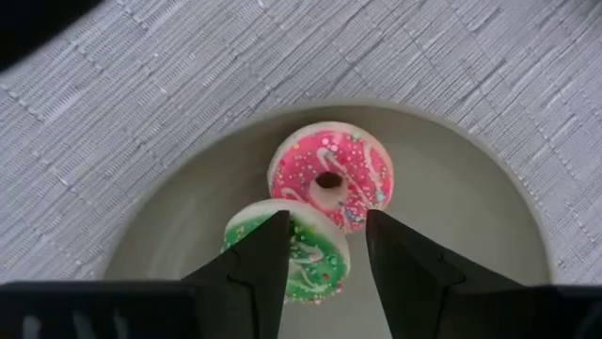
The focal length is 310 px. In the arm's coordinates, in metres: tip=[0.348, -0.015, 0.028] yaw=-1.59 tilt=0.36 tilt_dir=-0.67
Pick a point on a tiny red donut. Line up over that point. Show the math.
Tiny red donut: pixel (328, 177)
Where the gripper would land: (331, 225)
Error right in the image ≈ 0.002 m
Error up in the image ≈ 0.017 m
Image right, in the arm's axes = (cos(yaw), sin(yaw)) = (cos(-1.59), sin(-1.59)) = (-0.019, -1.000)
Image up, in the arm's axes = (-sin(yaw), cos(yaw)) = (1.000, -0.019)
Move = error right * image right + error up * image up = 0.002 * (-0.019, -1.000) + 0.017 * (1.000, -0.019) = (0.017, -0.002) m
Goal = tip + move = (0.348, -0.015) + (0.017, -0.002) = (0.365, -0.017) m
Distance to move = sqrt(0.017^2 + (-0.002)^2) = 0.017 m
Lined up to begin with (within 0.02 m)? 0.017 < 0.02, so yes
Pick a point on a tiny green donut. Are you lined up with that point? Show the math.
Tiny green donut: pixel (306, 259)
Where the gripper would land: (331, 225)
Error right in the image ≈ -0.009 m
Error up in the image ≈ -0.012 m
Image right, in the arm's axes = (cos(yaw), sin(yaw)) = (cos(-1.59), sin(-1.59)) = (-0.019, -1.000)
Image up, in the arm's axes = (-sin(yaw), cos(yaw)) = (1.000, -0.019)
Move = error right * image right + error up * image up = -0.009 * (-0.019, -1.000) + (-0.012) * (1.000, -0.019) = (-0.012, 0.009) m
Goal = tip + move = (0.348, -0.015) + (-0.012, 0.009) = (0.336, -0.006) m
Distance to move = sqrt((-0.012)^2 + 0.009^2) = 0.015 m
Lined up (within 0.02 m)? 0.015 < 0.02, so yes
